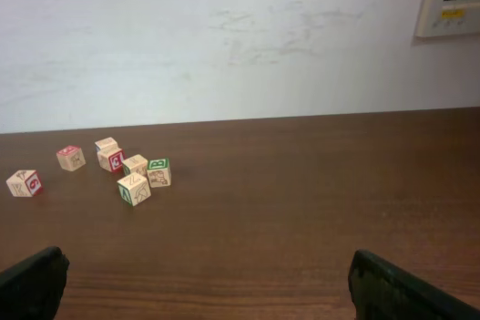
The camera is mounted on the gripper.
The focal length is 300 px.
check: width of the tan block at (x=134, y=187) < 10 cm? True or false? True
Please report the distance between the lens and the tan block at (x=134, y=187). Approximately 39.0 cm
